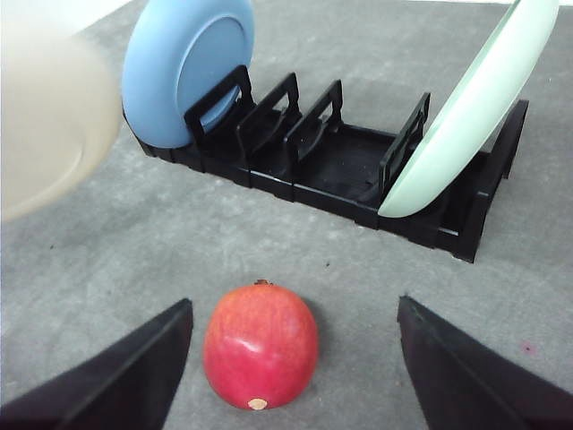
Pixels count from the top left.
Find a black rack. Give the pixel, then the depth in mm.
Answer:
(340, 170), 420 millimeters
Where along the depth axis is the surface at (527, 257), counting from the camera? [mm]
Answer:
324
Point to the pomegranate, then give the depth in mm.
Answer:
(260, 345), 244 millimeters
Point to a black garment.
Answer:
Not found
